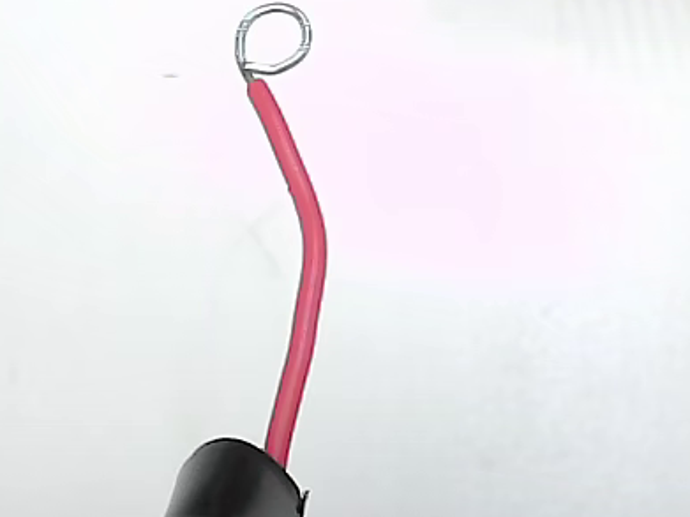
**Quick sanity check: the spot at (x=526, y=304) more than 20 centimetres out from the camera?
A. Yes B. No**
A

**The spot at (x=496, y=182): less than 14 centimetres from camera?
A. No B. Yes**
A

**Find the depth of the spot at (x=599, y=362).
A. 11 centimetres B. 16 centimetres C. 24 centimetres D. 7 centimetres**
C

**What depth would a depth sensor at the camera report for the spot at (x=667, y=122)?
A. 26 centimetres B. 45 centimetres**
A

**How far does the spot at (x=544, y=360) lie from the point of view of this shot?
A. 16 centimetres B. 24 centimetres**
B

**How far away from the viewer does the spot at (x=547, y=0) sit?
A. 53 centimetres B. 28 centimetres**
B

